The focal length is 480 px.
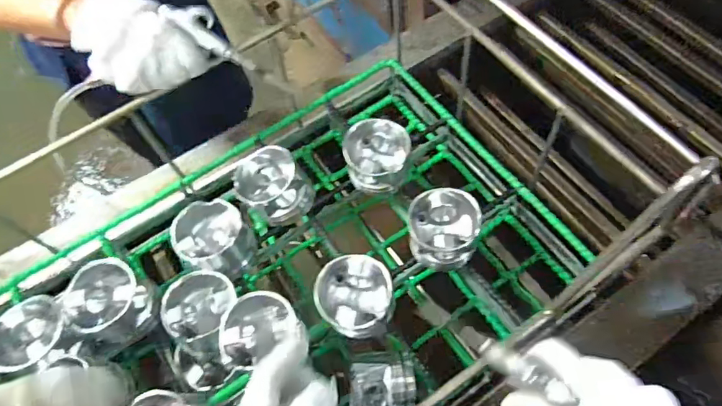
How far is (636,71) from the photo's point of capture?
1001mm

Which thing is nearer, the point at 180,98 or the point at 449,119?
the point at 449,119

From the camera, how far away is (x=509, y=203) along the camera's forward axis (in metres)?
0.723

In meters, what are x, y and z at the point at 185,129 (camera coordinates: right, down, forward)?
(-0.367, -0.154, 1.025)

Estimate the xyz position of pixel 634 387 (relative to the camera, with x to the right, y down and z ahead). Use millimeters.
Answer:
(203, 136, 343)

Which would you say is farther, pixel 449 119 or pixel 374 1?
pixel 374 1

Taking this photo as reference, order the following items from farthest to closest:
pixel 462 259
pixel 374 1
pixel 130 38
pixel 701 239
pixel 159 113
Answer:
pixel 374 1 > pixel 159 113 > pixel 701 239 > pixel 462 259 > pixel 130 38

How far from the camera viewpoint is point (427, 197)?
0.611 meters

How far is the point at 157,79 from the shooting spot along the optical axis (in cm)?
57.6

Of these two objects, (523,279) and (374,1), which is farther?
(374,1)

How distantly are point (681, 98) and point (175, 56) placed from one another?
95.1 centimetres

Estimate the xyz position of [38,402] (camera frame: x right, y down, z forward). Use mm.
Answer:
(-301, 187, 461)

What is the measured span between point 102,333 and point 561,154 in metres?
0.787

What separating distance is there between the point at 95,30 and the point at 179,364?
0.412m

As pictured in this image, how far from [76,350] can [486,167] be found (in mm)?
600

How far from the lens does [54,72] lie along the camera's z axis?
0.925 m

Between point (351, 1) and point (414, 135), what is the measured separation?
547mm

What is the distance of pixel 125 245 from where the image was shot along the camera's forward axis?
75.6 cm

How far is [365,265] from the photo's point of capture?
57.2cm

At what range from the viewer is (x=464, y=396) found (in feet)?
2.050

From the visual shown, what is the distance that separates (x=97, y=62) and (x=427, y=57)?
530mm

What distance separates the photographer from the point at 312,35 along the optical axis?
1.779 m

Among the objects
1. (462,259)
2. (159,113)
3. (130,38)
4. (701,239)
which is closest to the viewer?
(130,38)
